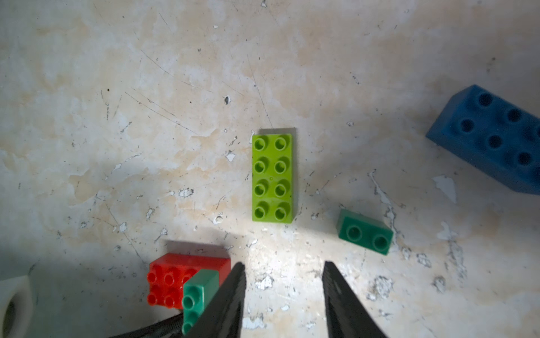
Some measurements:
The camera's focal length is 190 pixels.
Can you see a blue brick? (yes/no)
yes

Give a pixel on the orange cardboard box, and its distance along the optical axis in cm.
no orange cardboard box in this image

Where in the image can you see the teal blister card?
not in this picture

Let's figure out how wide the lime brick at (272, 177) is. I need it in cm. Digits only.
3.1

